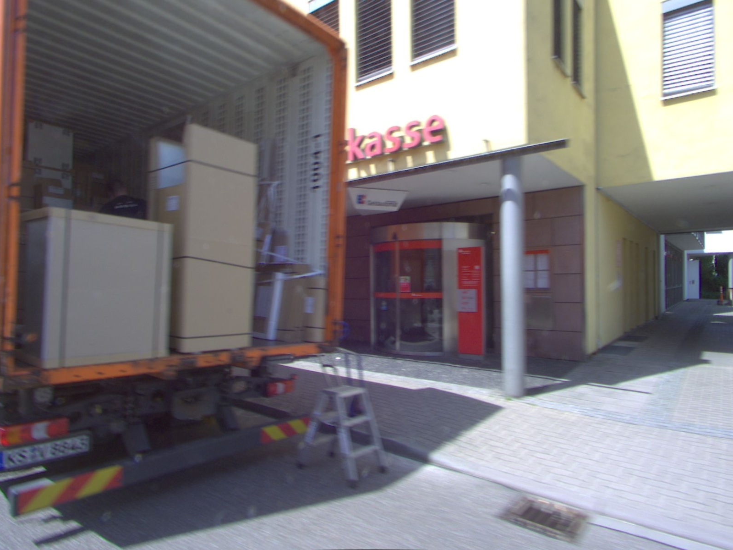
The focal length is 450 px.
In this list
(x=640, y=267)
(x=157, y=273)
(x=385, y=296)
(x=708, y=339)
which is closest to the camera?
(x=157, y=273)

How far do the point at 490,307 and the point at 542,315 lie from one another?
1.19 meters

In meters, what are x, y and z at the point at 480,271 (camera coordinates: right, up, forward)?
(2.07, 0.06, 8.16)

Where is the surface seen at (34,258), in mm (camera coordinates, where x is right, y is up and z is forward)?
(-2277, 110, 3098)

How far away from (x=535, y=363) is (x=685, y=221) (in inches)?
357

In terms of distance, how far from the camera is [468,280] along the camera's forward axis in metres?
8.33

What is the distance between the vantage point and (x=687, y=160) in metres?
7.82

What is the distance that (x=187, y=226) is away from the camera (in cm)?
326

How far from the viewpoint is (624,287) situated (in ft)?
35.7

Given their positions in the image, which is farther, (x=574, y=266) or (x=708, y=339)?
(x=708, y=339)

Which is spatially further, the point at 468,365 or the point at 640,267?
the point at 640,267

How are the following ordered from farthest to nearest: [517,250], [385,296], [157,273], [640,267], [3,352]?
[640,267]
[385,296]
[517,250]
[157,273]
[3,352]

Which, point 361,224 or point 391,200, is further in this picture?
point 361,224

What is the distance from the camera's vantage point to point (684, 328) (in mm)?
13346

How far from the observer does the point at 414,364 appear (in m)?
8.06

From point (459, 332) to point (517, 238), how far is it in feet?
9.80

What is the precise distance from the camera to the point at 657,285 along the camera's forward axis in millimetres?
16090

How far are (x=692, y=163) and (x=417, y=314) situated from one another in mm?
6261

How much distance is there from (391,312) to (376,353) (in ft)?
6.72

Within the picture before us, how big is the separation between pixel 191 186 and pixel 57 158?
15.2 feet

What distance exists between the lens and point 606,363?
789cm

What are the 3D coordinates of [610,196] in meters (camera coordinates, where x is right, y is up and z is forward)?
(5.10, 1.57, 9.39)

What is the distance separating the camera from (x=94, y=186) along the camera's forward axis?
753 centimetres
